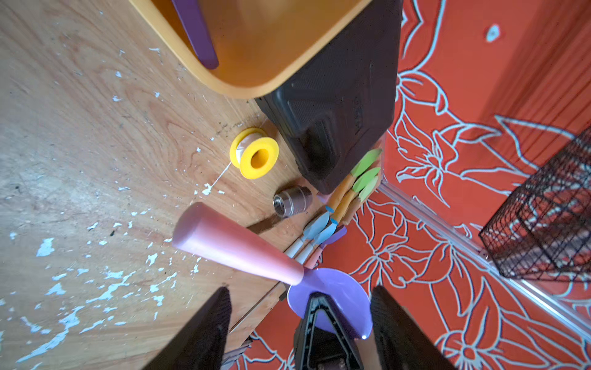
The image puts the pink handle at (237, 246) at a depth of 5 in.
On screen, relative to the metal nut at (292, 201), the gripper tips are lower.
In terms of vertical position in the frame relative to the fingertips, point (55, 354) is further down.
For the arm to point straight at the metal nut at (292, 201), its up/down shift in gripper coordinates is 4 in down.
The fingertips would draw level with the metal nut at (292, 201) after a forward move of 9 in.
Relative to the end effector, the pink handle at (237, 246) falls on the left.
